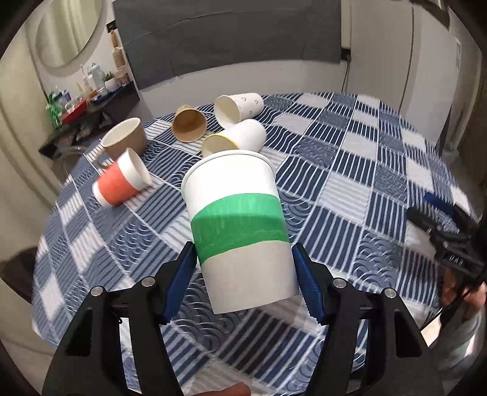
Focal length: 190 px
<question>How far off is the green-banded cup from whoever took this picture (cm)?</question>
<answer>9.7</answer>
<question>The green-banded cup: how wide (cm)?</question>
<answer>5.7</answer>
